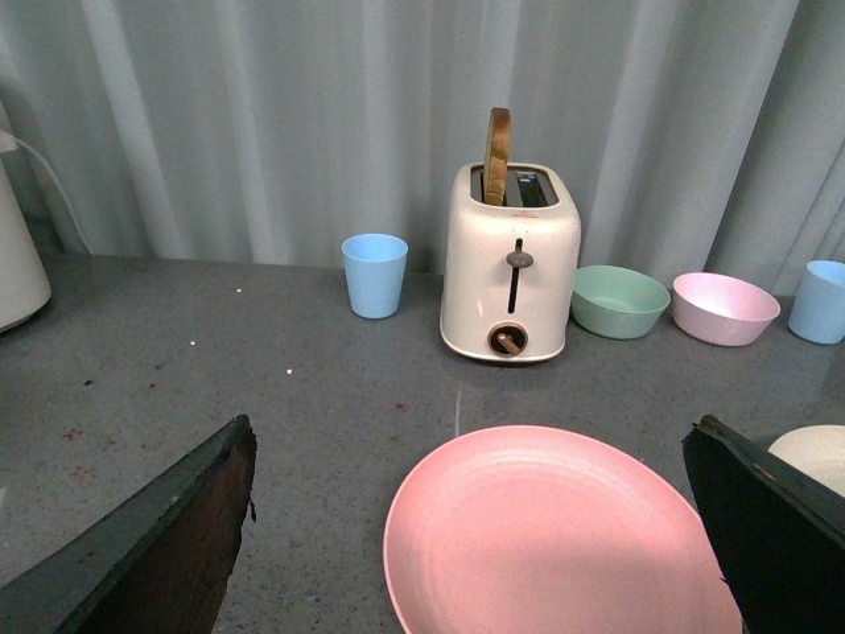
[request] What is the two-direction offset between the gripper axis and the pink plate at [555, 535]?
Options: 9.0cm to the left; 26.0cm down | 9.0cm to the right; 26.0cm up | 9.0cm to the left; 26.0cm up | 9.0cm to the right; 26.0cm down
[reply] 9.0cm to the right; 26.0cm down
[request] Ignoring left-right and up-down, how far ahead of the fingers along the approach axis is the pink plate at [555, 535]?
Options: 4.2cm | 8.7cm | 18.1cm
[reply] 18.1cm
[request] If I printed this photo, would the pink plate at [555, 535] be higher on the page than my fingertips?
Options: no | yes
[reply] no
